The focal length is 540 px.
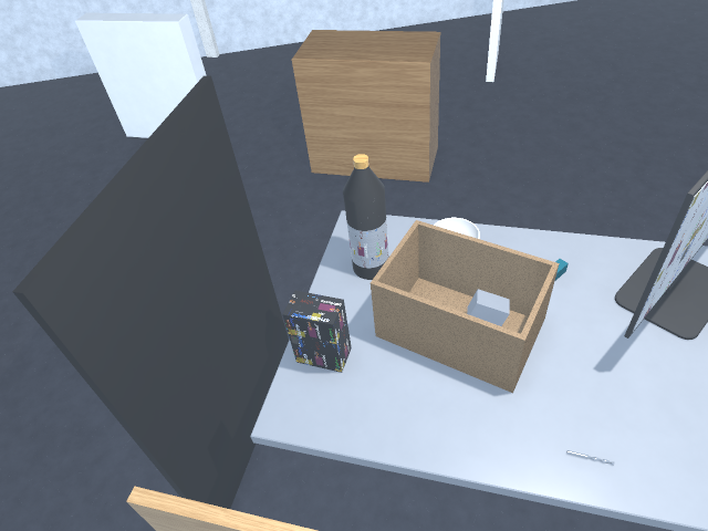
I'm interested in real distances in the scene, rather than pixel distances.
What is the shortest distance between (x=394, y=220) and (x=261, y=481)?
3.108 ft

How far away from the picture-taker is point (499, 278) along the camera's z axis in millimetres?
1127

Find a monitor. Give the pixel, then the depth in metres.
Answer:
(688, 288), 1.165 metres

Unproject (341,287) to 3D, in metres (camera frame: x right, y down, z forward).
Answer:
(-0.030, 0.050, 1.270)

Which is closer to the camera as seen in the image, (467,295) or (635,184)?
(467,295)

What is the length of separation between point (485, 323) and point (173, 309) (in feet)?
2.286

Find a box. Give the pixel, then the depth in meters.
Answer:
[318, 330], 1.021 meters

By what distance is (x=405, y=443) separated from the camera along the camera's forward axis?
0.991 metres

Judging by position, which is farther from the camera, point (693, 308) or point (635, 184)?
point (635, 184)

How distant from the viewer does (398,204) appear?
2.609 meters

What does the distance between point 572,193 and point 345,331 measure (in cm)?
186.2

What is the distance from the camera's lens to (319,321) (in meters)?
1.000

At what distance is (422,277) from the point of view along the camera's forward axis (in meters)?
1.256

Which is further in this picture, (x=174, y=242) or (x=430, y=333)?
(x=174, y=242)

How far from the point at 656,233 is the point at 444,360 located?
1.690 meters

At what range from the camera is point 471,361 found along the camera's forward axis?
1.040 meters

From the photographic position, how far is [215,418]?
1.502 meters

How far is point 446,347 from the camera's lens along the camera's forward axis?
105.5 centimetres

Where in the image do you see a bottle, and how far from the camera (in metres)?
(366,219), 1.143 metres

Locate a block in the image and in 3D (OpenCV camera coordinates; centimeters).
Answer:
(489, 308), at (27.0, 8.5, 108.6)

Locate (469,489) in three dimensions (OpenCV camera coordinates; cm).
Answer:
(35.1, 67.9, 165.1)
